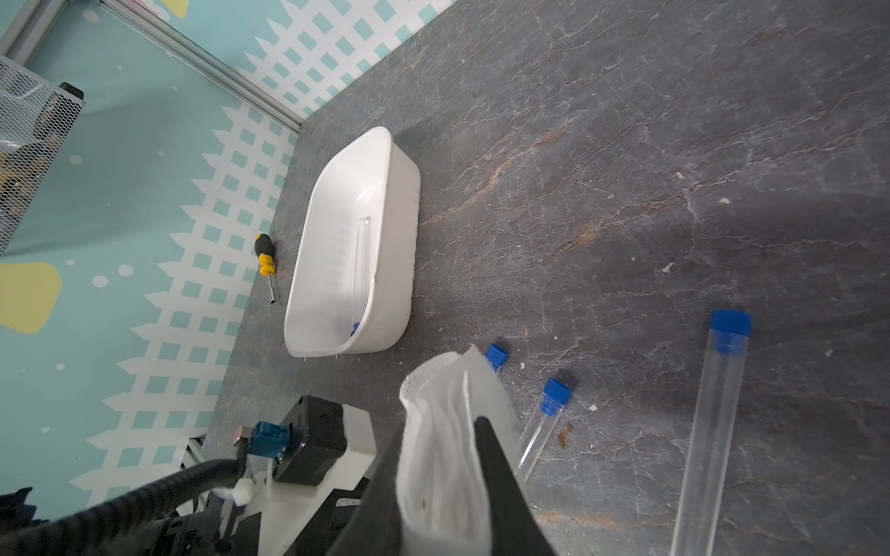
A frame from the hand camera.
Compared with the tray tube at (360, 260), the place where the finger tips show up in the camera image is lower.
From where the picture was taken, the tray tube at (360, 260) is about 41.9 cm away.
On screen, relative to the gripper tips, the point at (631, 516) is lower.
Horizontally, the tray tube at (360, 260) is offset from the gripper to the left.
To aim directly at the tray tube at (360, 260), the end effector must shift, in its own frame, down.
